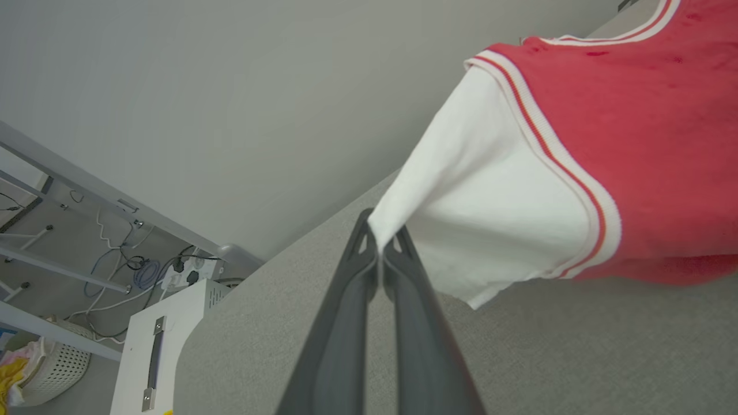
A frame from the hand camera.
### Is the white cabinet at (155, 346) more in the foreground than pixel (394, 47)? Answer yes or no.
No

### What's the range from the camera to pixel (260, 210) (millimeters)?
The camera is 600mm from pixel (260, 210).

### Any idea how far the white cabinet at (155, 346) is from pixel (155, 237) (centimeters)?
Just about 78.1cm.

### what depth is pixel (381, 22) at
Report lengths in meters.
Close to 0.449m.

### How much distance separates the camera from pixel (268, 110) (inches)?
About 18.5in.

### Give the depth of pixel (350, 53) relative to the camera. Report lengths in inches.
Pixel (350, 53) sits about 18.2in away.

